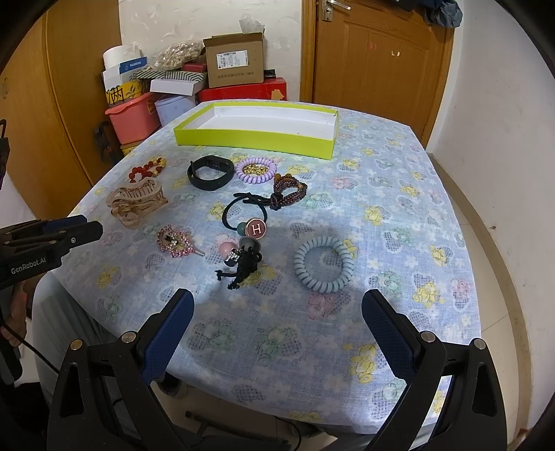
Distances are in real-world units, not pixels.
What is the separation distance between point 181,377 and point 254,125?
381 mm

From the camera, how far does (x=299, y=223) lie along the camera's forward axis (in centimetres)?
20.9

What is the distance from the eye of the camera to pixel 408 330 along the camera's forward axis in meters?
0.07

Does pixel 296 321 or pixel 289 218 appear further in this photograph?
pixel 289 218

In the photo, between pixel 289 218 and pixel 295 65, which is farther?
pixel 295 65

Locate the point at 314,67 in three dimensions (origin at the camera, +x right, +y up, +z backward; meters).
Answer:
(0.185, 0.792, -0.775)

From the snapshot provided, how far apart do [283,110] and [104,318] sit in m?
0.43

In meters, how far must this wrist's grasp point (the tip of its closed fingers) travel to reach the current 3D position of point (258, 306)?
0.04

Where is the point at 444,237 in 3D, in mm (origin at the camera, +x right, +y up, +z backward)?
(199, -4, -194)

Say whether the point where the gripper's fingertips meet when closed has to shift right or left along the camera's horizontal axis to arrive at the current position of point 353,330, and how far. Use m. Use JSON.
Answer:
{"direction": "right", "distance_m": 0.058}

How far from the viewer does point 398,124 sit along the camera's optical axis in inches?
16.10

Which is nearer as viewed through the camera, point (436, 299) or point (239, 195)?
point (436, 299)

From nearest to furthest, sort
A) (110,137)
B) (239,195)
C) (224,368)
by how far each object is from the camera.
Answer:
(224,368) → (239,195) → (110,137)

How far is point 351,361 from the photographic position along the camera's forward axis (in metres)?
0.13

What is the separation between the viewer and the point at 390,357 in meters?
0.07

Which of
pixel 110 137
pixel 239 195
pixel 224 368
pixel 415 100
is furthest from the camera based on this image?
pixel 415 100

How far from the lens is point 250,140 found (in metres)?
0.29

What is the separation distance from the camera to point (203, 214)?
0.22 meters

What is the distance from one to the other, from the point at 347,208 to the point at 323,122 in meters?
0.24

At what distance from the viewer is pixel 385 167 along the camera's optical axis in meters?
0.28

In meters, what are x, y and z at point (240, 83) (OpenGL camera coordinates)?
(-0.151, 0.638, -0.733)

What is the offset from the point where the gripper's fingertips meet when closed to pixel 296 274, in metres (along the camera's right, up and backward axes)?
(0.016, 0.003, -0.045)

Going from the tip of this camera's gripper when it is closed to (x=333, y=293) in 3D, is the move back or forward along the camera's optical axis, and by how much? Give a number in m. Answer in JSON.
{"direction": "forward", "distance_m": 0.033}

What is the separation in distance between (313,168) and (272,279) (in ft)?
0.54

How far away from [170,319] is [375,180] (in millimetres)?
272

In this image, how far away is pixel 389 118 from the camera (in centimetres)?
96.4

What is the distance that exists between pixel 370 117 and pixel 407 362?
51.8cm
